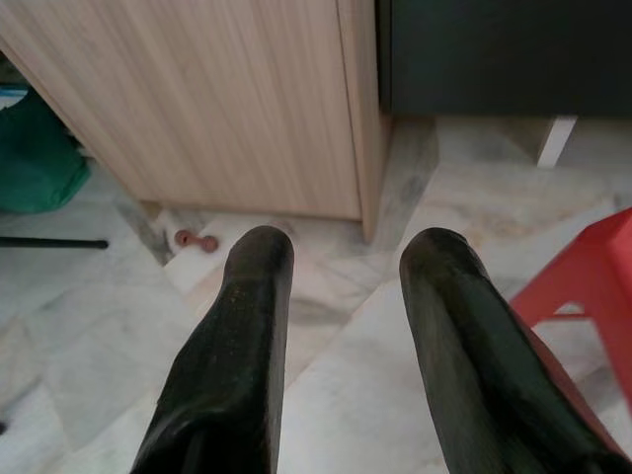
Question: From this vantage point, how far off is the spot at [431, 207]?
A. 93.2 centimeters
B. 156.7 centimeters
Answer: A

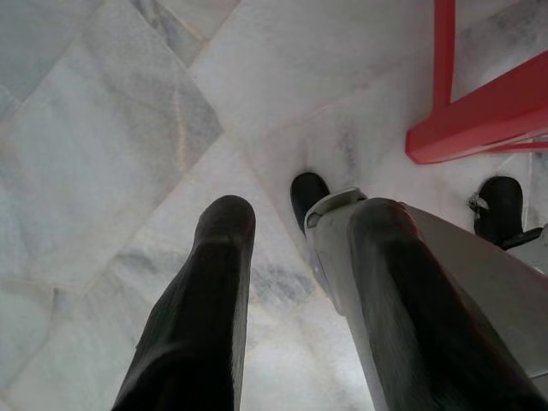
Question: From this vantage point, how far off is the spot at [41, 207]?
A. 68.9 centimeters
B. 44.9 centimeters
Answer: A

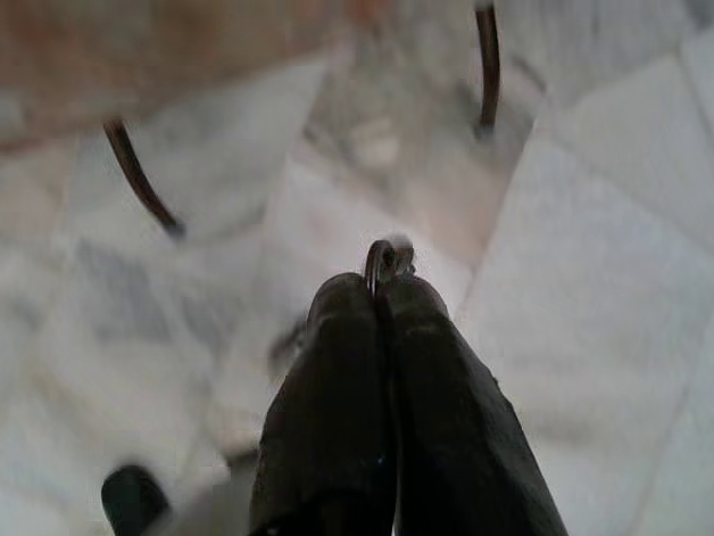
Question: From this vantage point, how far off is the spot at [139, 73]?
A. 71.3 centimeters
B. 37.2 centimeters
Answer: B

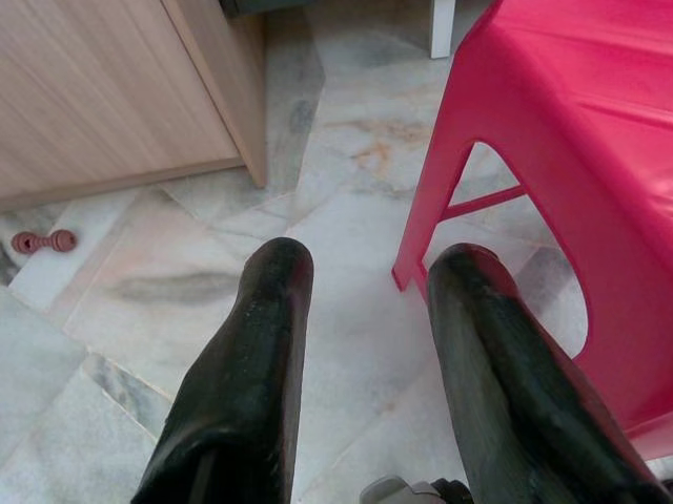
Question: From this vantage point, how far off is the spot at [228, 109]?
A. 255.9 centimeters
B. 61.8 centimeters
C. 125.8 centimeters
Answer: B

